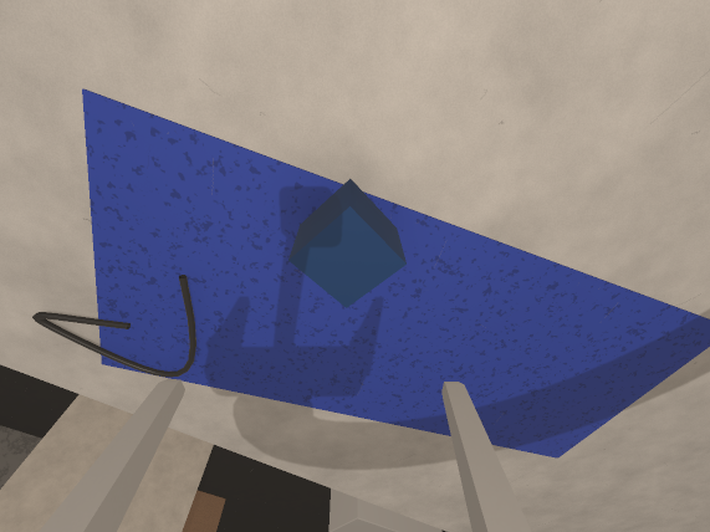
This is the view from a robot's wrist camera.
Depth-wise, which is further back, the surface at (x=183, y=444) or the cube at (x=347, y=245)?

the surface at (x=183, y=444)

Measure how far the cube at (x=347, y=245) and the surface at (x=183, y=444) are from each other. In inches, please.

69.5 in

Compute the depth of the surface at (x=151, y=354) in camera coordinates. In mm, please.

266 mm

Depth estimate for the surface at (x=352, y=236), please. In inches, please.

6.3 in

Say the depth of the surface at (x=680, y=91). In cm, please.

16.6 cm

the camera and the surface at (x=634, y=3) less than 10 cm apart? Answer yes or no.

no

